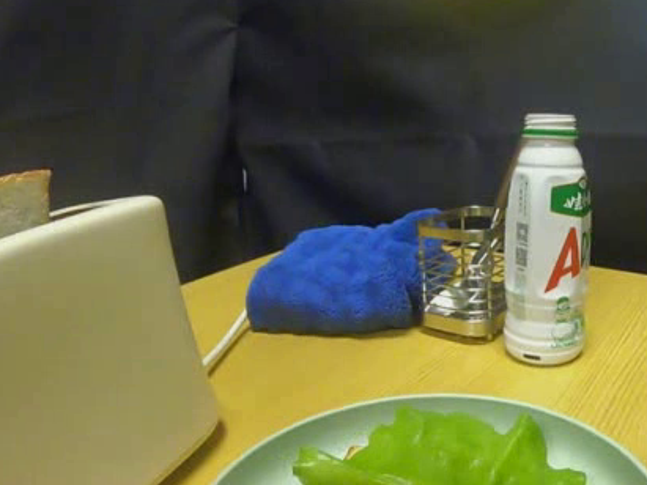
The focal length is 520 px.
Operator: Give me the range from the camera to the small metal rack at pixel (462,271). [cm] Number only.
Robot: 41.6
Operator: Which is nearer in depth, pixel (199,440) or pixel (639,81)?
Robot: pixel (199,440)
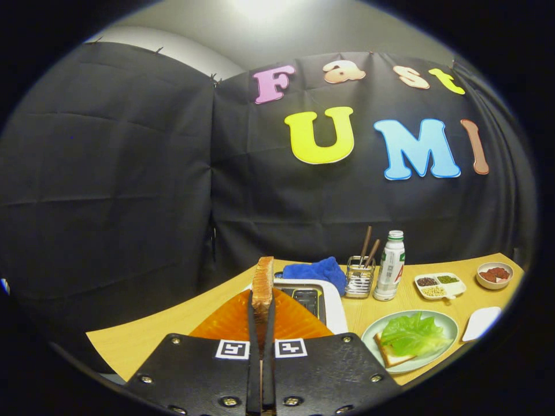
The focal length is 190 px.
Operator: Give me the range from the camera to the white toaster at pixel (332,300). [cm] Number only.
Robot: 18.3
Operator: Which is nearer in depth, the blue cloth at pixel (318,271) or the white bottle at pixel (389,266)?
Robot: white bottle
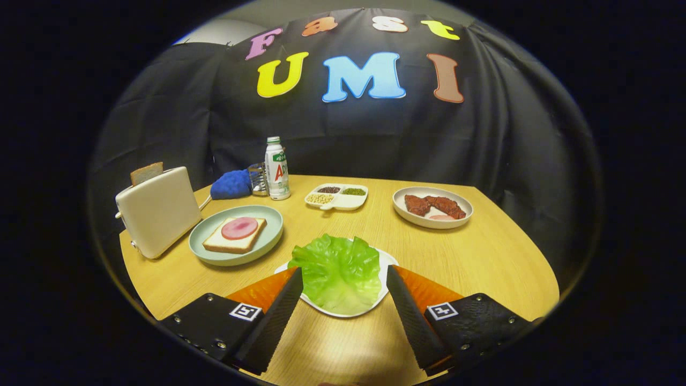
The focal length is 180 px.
Operator: Give me the range from the camera to the bottle at pixel (277,169). [cm] Number only.
Robot: 47.3
Operator: Which is nearer in depth, pixel (305,77) or the bread at pixel (235,238)?
Robot: bread at pixel (235,238)
